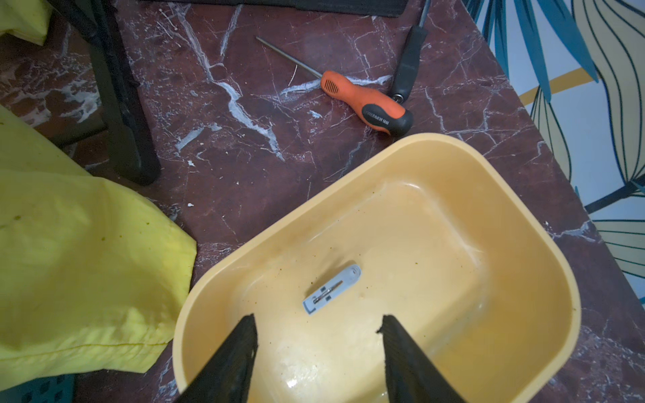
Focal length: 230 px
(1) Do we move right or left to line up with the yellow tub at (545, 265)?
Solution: Right.
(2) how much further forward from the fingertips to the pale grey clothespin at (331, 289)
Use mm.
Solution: 74 mm.
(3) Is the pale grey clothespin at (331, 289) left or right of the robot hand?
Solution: Right.
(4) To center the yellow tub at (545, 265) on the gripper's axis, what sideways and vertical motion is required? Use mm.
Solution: Right: 159 mm / down: 22 mm.
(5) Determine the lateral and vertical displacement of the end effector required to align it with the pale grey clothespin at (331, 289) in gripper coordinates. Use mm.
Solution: Right: 11 mm / down: 59 mm.
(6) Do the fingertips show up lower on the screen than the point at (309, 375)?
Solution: No.
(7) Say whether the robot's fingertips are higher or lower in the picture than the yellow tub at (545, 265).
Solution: Lower.
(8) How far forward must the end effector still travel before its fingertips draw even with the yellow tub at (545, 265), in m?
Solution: 0.06 m.
